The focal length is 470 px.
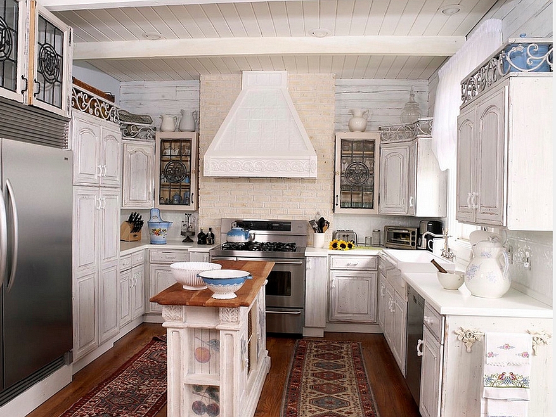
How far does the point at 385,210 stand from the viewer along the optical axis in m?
5.39

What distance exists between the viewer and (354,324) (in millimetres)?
5271

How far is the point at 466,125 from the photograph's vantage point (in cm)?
313

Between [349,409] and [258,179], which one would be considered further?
[258,179]

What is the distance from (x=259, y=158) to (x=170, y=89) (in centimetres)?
180

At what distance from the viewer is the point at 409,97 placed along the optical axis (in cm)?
577

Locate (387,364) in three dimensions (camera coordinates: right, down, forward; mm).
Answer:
(991, 1421, 4291)

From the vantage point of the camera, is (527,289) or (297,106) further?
(297,106)

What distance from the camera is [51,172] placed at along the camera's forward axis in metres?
3.27

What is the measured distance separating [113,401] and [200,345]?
111cm

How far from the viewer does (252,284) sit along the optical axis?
3.08 m

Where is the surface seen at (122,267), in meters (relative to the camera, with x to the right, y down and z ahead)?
(-1.60, 0.61, 4.85)

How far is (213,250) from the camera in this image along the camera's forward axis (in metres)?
5.11

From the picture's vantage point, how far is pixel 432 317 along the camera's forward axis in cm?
277

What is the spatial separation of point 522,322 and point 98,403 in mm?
2840

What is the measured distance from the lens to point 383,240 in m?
5.73

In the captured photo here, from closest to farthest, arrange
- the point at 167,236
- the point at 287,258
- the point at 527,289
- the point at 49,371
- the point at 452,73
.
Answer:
the point at 527,289 < the point at 49,371 < the point at 452,73 < the point at 287,258 < the point at 167,236

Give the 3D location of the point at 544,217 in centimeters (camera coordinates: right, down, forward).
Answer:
(140, 5, 249)

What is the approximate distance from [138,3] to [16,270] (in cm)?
198

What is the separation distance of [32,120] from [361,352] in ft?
11.4

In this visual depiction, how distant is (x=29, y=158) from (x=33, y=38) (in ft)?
2.63

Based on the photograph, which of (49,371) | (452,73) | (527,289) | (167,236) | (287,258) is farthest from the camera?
(167,236)

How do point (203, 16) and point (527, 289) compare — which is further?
point (203, 16)
